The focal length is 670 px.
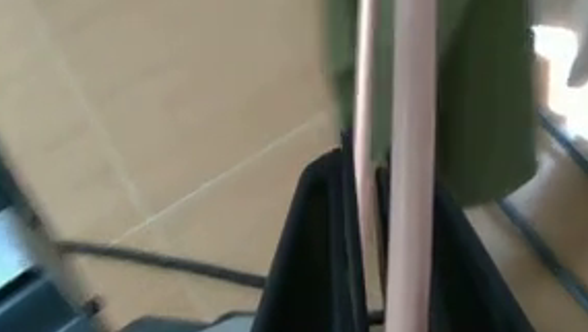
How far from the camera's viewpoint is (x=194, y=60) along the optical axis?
1336 millimetres

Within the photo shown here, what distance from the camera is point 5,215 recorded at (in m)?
0.427

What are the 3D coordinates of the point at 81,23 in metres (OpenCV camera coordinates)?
(-0.443, -0.296, 1.438)

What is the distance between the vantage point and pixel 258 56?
1315 mm

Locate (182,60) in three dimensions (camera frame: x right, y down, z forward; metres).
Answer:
(-0.217, -0.205, 1.341)

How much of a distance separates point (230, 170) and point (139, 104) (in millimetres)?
247

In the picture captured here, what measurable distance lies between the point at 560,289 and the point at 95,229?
2.585 ft

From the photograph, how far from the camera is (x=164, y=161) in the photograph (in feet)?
4.056

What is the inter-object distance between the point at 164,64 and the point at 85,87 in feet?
0.535

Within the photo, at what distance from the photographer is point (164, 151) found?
49.07 inches

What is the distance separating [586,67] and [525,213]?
28.0 cm

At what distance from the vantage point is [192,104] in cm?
128.6

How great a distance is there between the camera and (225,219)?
115.6cm

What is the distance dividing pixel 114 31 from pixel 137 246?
0.489 metres

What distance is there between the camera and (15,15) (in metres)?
1.483

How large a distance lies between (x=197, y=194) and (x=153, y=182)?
9.0 cm

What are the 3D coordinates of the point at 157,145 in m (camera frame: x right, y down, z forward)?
(-0.251, -0.036, 1.257)

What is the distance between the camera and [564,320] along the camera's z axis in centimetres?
99.3
